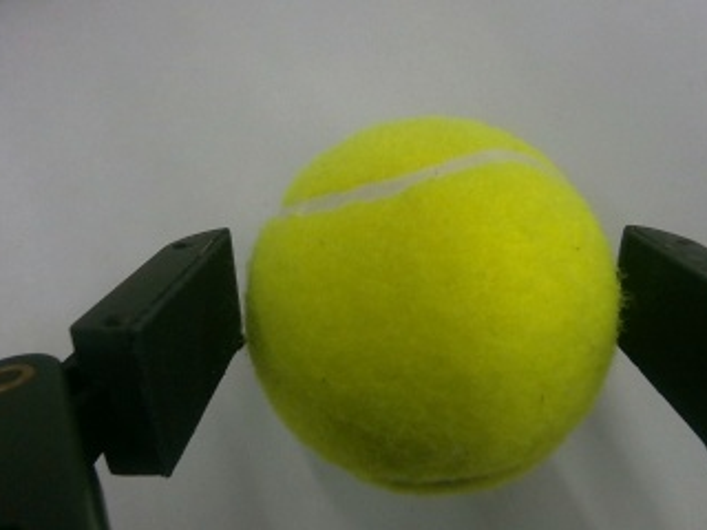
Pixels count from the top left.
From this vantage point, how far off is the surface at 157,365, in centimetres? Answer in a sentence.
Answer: The camera is separated from the surface at 157,365 by 7.1 centimetres.
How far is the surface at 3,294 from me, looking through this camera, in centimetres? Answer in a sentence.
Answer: The surface at 3,294 appears at a camera distance of 13.1 centimetres.
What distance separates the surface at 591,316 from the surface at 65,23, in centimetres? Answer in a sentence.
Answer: The distance from the surface at 591,316 to the surface at 65,23 is 15.7 centimetres.
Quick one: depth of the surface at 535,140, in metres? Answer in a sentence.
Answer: The surface at 535,140 appears at a camera distance of 0.125 metres.
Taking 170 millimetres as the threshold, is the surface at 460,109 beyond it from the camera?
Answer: No
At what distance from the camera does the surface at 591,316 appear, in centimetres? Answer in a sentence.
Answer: Measured from the camera, the surface at 591,316 is 6.7 centimetres away.
